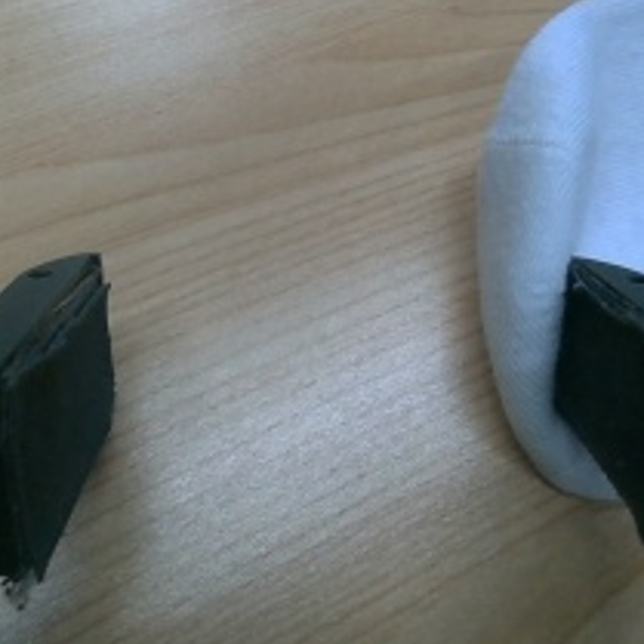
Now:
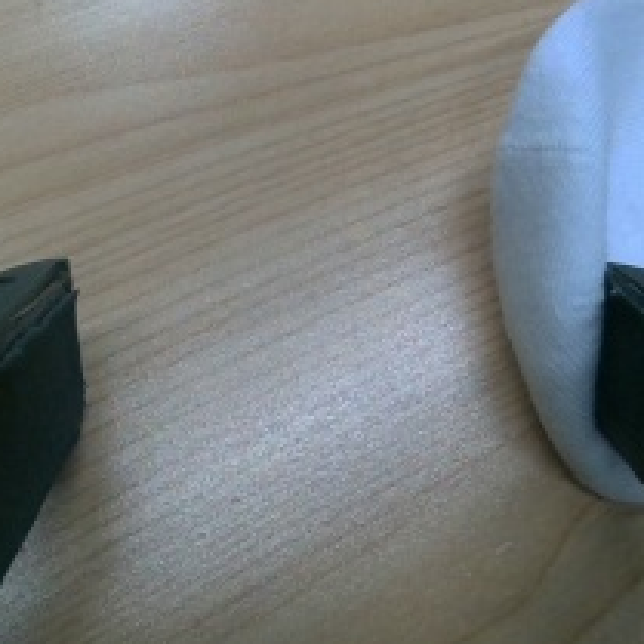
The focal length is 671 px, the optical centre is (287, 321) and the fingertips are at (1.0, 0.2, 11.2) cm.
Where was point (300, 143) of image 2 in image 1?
[278, 223]
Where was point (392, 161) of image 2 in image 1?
[371, 241]
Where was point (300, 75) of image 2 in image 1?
[280, 149]
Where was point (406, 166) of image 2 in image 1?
[387, 248]
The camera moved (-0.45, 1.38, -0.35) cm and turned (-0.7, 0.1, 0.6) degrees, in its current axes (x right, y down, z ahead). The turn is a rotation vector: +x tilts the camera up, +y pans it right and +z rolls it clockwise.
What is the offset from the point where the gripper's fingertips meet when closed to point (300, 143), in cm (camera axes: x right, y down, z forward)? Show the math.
In image 1: (278, 223)
Lens distortion: small
Corrected for the turn = (278, 223) rotated by (0.7, -0.1, -0.6) degrees = (276, 215)
Parallax in y = 215 - 143 = 72 px
Pixels from centre = 215 - 321 = -106 px
Depth = (focal length * move down - pixels from centre * move ahead) / parallax = (671 * 1.38 - (-106) * (-0.35)) / 72 = (925.98 - 37.1) / 72 = 888.88 / 72 = 12.3 cm
Right of the camera = (x - centre x) * depth / focal length = (300 - 287) * 12.3 / 671 = 0.2 cm
Down from the camera = (y - centre y) * depth / focal length = (143 - 321) * 12.3 / 671 = -3.3 cm
From the fingertips = (right, down, depth) - fingertips = (0.2, -3.3, 12.3) - (1.0, 0.2, 11.2) = (-0.8, -3.5, 1.1) cm
If I closed now, would that point be between the fingertips? no
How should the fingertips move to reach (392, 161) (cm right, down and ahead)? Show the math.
In image 1: (371, 241)
Lens distortion: small
Corrected for the turn = (371, 241) rotated by (0.7, -0.1, -0.6) degrees = (369, 232)
Parallax in y = 232 - 161 = 71 px
Pixels from centre = 232 - 321 = -89 px
Depth = (focal length * move down - pixels from centre * move ahead) / parallax = (671 * 1.38 - (-89) * (-0.35)) / 71 = (925.98 - 31.15) / 71 = 894.83 / 71 = 12.6 cm
Right of the camera = (x - centre x) * depth / focal length = (392 - 287) * 12.6 / 671 = 2.0 cm
Down from the camera = (y - centre y) * depth / focal length = (161 - 321) * 12.6 / 671 = -3.0 cm
From the fingertips = (right, down, depth) - fingertips = (2.0, -3.0, 12.6) - (1.0, 0.2, 11.2) = (1.0, -3.2, 1.4) cm
If I closed now, would that point be between the fingertips? no
